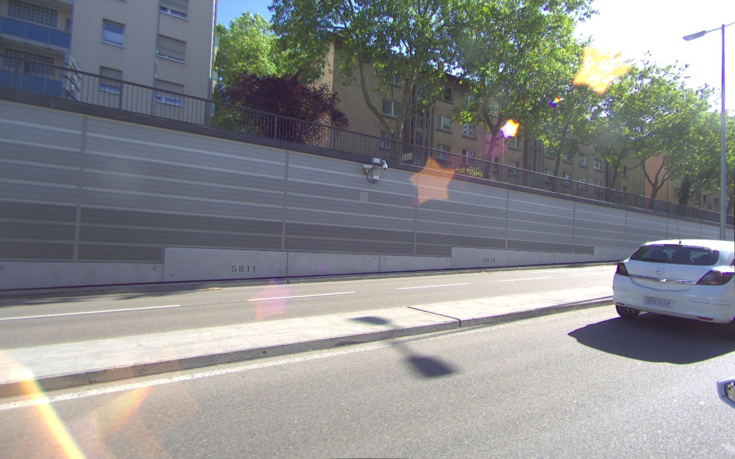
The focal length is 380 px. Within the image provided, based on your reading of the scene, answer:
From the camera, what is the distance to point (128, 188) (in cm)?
1139

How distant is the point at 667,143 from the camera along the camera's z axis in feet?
112

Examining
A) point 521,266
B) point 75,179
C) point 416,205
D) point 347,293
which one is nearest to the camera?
point 347,293

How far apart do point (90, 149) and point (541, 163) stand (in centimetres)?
4339

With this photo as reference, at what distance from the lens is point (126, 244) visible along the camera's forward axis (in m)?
11.3

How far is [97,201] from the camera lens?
36.1 ft

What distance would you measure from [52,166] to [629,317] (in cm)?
1425

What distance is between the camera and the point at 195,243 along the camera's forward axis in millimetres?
12324

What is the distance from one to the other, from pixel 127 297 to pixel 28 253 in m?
3.62

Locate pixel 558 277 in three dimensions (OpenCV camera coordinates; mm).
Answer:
(6732, 1572, 13507)

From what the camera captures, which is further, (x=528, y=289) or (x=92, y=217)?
(x=92, y=217)

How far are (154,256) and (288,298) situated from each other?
18.0 ft

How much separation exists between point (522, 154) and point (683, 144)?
14768 mm

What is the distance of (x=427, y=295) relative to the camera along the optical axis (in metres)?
9.28

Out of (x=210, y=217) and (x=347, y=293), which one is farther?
(x=210, y=217)

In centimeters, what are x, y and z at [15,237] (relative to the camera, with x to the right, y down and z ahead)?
(-950, 14, 1009)

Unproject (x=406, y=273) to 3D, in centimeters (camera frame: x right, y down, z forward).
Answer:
(152, 167, 1584)

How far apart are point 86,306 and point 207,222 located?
16.0 ft

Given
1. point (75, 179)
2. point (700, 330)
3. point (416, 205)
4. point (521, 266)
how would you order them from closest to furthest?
point (700, 330) < point (75, 179) < point (416, 205) < point (521, 266)

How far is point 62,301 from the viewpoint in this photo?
864cm

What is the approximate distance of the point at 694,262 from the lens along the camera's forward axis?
5377mm

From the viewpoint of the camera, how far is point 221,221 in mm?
12711

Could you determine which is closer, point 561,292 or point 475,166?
point 561,292
